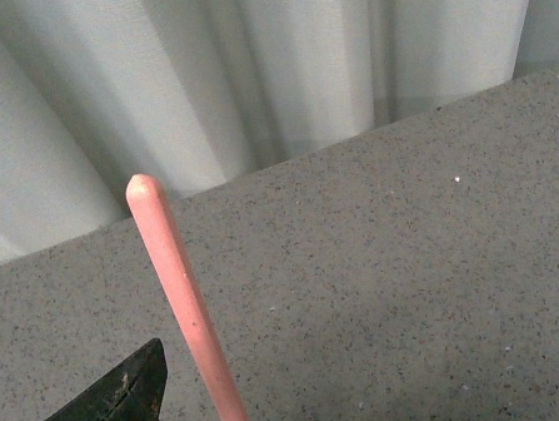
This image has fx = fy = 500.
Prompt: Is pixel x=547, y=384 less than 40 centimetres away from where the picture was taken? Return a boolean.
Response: true

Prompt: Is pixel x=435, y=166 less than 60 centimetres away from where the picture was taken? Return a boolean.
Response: true

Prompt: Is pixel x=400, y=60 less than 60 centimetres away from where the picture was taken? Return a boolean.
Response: true

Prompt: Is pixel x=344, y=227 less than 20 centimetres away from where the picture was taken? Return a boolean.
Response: false

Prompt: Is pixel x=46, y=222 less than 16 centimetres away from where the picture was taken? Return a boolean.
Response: false

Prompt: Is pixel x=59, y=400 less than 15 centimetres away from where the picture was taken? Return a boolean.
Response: false

